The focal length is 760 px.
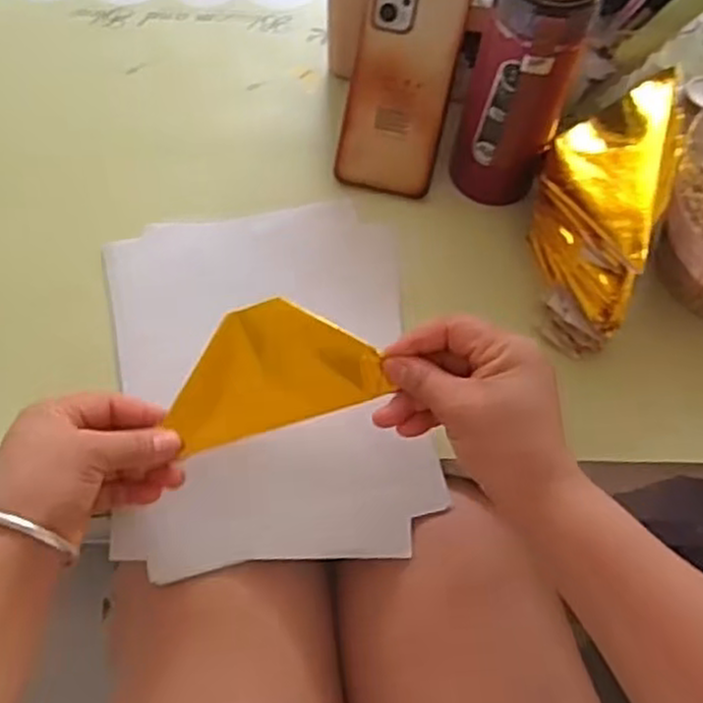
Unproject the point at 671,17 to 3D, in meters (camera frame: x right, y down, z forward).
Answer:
(0.231, -0.243, 0.540)

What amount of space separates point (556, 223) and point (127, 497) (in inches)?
13.35

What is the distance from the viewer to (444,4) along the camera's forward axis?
0.534 meters

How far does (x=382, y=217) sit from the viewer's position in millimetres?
581

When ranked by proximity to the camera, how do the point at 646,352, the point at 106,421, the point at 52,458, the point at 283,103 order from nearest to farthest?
the point at 52,458, the point at 106,421, the point at 646,352, the point at 283,103

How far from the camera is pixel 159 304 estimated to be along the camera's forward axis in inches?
21.00

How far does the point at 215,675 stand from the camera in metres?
0.453

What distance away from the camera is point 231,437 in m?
0.470

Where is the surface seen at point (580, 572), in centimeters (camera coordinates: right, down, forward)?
(11.5, 11.1, 39.2)

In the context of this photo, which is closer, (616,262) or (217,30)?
(616,262)

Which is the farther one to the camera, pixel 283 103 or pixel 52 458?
pixel 283 103

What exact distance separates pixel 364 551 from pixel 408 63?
34.7 cm

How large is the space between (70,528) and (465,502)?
0.238m

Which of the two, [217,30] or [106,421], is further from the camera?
[217,30]

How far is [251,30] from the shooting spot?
25.91 inches

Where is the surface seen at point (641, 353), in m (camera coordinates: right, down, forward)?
(0.210, 0.000, 0.554)

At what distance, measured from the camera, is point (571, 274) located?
51.6 centimetres

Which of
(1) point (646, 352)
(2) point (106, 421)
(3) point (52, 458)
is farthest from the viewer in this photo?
(1) point (646, 352)

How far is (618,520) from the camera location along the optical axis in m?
0.383

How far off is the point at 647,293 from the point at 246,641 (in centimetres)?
36.6

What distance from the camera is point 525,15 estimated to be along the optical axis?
1.437ft

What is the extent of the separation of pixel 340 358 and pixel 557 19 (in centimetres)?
23.2

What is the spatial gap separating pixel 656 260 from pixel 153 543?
0.405 meters
